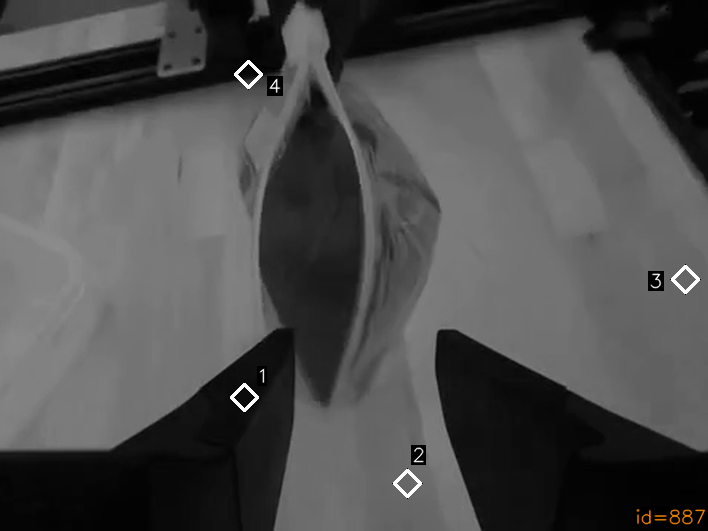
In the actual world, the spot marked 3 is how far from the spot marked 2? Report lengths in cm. 24.5
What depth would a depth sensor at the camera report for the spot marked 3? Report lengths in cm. 35.4
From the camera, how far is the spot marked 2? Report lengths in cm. 29.9
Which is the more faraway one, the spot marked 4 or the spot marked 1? spot marked 4
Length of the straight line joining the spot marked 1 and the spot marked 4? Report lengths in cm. 47.9
